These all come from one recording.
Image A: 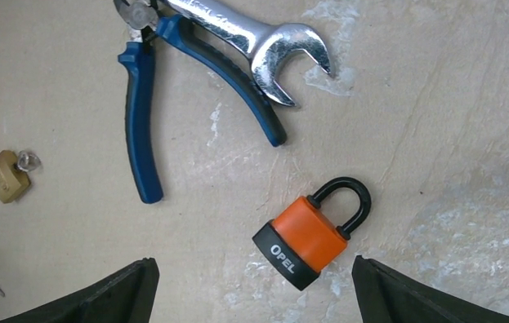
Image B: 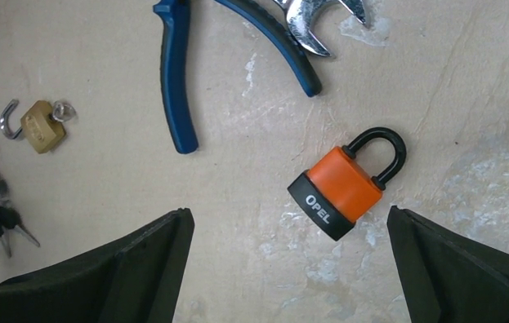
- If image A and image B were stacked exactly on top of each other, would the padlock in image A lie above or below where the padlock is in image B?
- Below
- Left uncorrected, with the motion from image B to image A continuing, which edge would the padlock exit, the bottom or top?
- Bottom
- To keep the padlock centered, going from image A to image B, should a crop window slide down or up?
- Up
